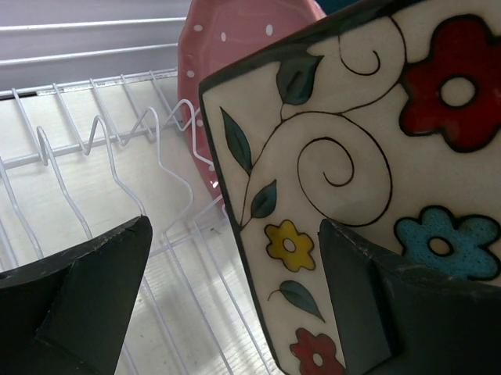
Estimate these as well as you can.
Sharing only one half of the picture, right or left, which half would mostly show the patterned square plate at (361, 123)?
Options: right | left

right

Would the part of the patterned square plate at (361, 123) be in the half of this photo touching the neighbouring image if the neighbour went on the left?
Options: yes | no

no

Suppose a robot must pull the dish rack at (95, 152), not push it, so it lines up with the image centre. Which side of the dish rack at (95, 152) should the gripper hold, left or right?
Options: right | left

right

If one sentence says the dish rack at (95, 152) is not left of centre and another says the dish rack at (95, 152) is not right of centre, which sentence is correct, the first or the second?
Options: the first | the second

the second

